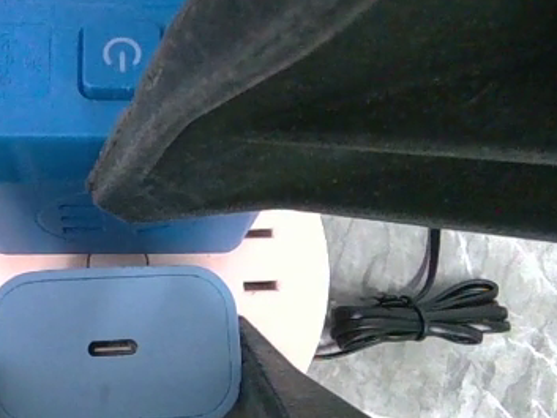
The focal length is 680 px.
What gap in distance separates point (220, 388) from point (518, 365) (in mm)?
175

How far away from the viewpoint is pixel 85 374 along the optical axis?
0.349ft

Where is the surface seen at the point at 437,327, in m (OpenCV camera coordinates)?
(0.050, 0.038, 0.230)

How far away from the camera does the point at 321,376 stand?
8.99 inches

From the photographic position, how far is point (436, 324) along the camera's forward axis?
0.23 m

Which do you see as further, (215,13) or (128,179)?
(128,179)

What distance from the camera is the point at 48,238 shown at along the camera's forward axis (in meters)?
0.13

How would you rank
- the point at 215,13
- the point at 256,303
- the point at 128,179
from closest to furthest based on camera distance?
the point at 215,13 → the point at 128,179 → the point at 256,303

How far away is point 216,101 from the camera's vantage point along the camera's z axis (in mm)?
70

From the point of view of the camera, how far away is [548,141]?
7.2cm

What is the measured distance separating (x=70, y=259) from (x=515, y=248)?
17.1 centimetres

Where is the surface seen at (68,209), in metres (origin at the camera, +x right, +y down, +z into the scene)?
(-0.038, 0.000, 0.119)

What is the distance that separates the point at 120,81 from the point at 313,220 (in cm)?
7.7

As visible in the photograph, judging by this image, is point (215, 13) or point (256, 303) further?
point (256, 303)

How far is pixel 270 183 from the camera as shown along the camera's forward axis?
0.320 feet

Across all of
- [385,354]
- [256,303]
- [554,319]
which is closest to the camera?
[256,303]

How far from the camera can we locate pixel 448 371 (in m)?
0.25

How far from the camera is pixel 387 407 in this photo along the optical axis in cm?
23.7

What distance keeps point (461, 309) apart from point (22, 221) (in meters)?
0.16

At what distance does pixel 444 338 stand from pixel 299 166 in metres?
0.15

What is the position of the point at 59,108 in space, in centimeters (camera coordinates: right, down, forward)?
(-3.2, -1.5, 9.7)

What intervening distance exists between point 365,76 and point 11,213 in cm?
7.4

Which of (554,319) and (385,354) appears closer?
(385,354)
